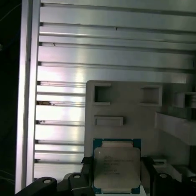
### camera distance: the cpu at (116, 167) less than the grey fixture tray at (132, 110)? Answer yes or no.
Yes.

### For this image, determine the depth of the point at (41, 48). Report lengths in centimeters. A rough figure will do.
34 centimeters.

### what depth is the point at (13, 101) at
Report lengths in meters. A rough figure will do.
1.16 meters.

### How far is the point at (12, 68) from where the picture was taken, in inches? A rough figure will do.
45 inches.

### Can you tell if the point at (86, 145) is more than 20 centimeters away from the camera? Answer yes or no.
Yes.

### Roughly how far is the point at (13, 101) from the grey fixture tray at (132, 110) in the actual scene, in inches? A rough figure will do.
41 inches.

